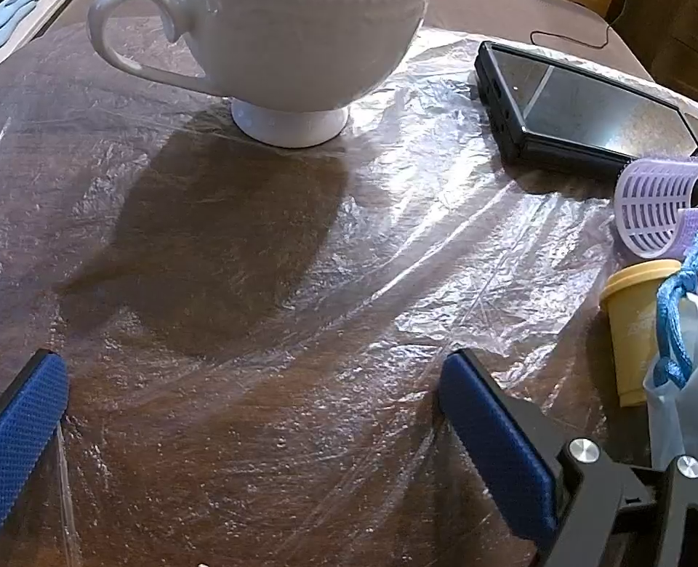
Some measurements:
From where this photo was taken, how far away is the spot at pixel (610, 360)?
13.4 cm
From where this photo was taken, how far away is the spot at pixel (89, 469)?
9.0 cm
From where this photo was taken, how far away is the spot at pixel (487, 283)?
14.0 cm
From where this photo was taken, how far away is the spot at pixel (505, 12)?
110.6 cm
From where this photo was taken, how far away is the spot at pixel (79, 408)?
9.7 cm
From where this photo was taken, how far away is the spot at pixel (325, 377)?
11.5 cm
